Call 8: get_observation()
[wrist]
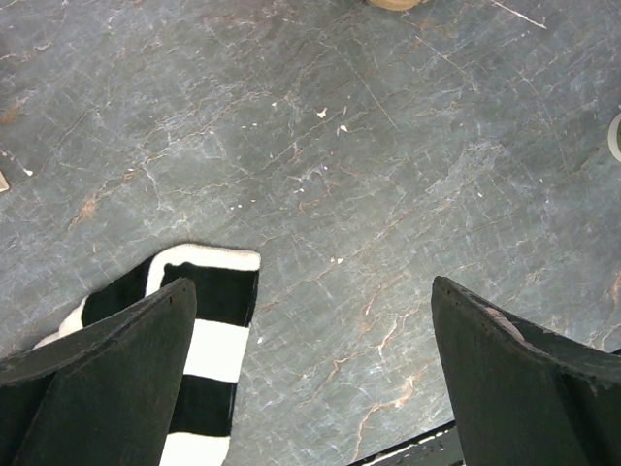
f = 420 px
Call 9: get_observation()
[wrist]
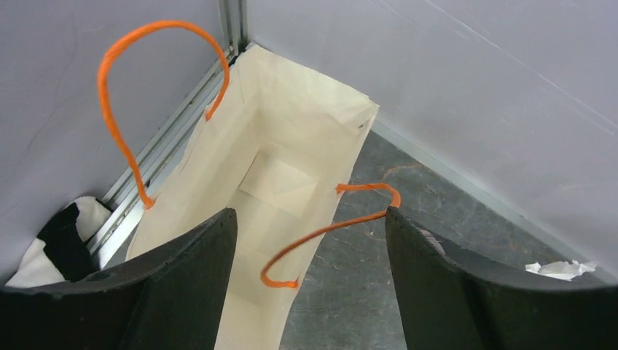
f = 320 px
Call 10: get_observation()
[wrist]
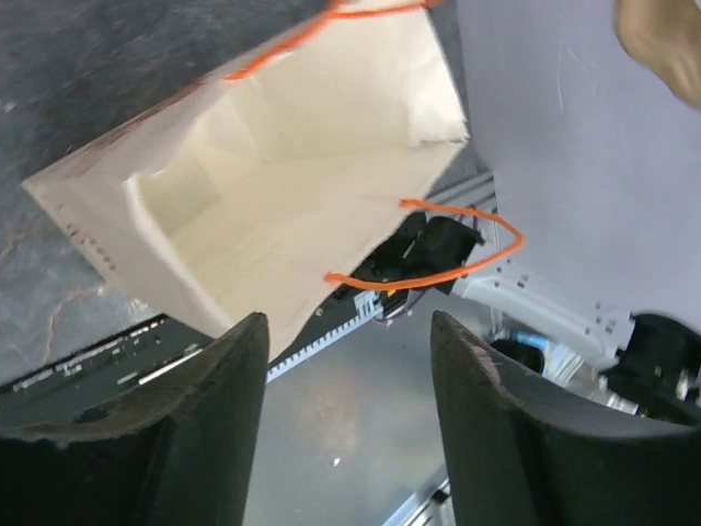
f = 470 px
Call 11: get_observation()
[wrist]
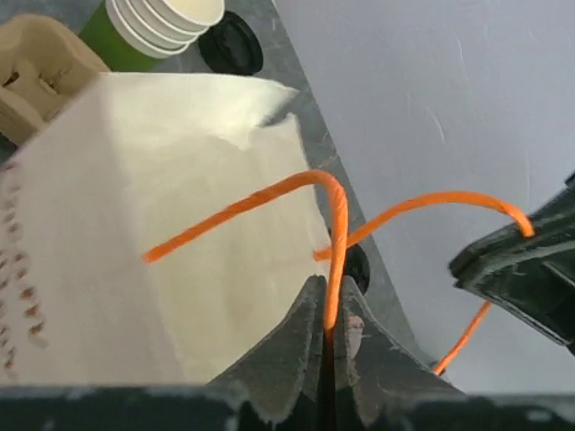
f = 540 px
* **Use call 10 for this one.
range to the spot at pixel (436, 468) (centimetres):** 82.5
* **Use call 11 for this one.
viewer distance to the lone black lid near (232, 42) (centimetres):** 75.4
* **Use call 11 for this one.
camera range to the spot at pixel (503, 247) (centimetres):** 19.2
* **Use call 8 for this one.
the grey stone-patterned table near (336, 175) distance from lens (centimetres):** 40.9
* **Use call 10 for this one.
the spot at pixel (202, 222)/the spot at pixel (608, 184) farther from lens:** spot at pixel (608, 184)
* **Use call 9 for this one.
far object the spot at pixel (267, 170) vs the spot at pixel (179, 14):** spot at pixel (267, 170)
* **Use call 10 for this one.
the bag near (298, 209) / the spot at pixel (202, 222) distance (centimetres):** 13.3
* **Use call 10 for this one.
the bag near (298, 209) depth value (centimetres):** 37.3
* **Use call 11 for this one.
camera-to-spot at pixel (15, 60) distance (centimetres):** 47.5
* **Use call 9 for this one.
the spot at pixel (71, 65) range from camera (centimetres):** 30.2
